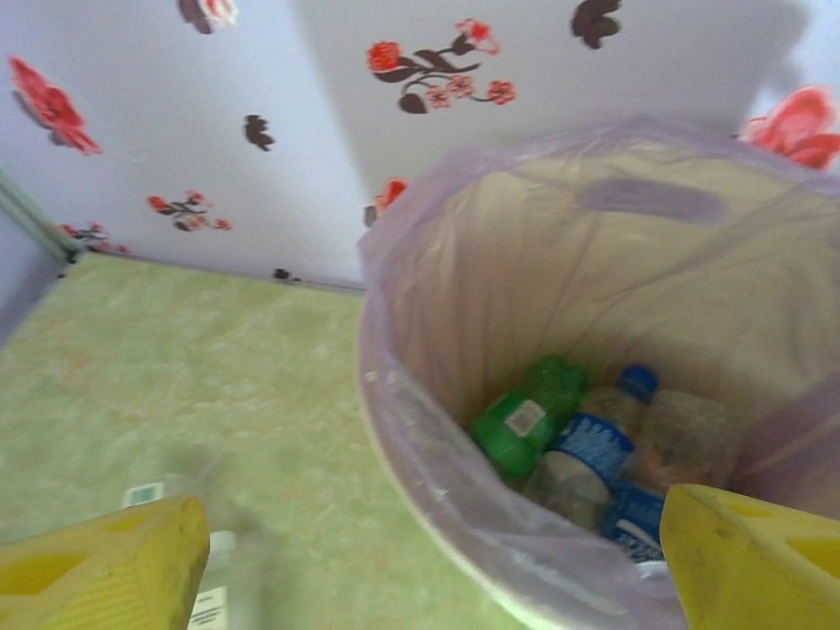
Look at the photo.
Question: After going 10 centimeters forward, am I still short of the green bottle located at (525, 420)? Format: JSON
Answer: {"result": true}

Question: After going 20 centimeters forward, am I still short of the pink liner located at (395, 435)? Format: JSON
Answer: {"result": false}

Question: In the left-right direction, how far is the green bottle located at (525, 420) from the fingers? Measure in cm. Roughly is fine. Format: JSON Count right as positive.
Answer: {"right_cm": 8}

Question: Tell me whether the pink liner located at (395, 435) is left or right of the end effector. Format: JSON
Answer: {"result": "left"}

